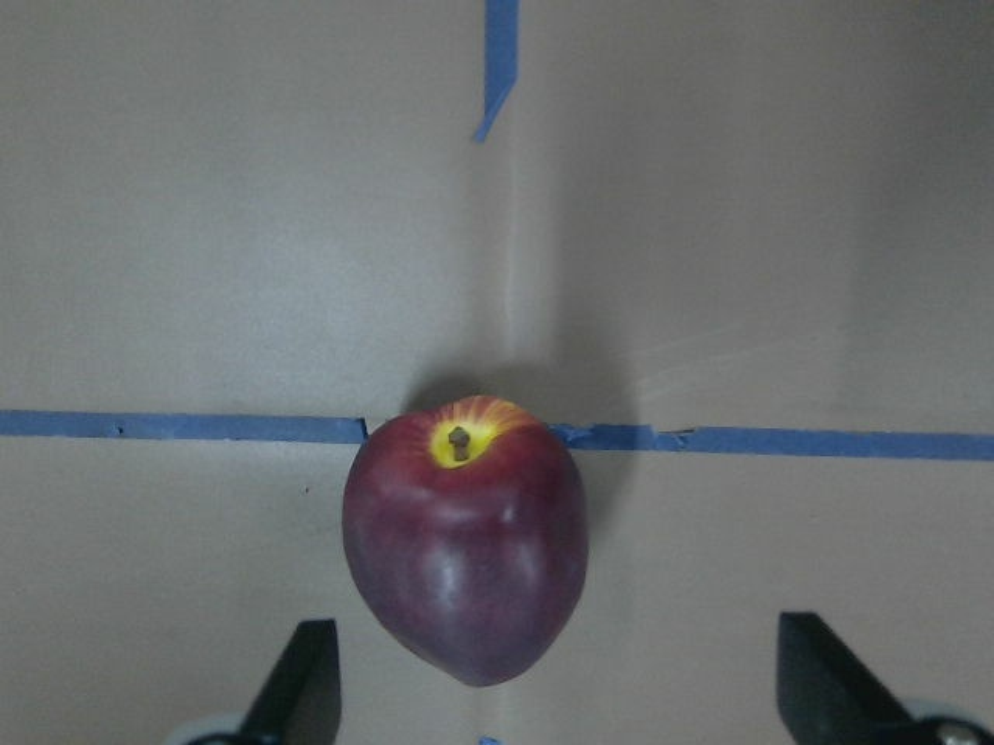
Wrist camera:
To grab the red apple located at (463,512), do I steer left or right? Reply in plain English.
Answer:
To center on the red apple located at (463,512), the arm must translate left.
